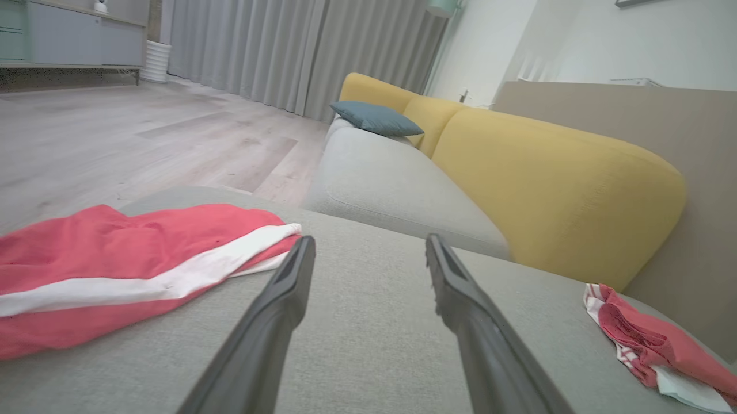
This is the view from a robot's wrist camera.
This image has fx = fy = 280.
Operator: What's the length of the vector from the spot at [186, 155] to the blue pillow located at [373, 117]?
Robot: Around 1040 millimetres.
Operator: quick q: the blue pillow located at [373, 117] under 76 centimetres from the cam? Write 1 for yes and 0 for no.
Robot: 0
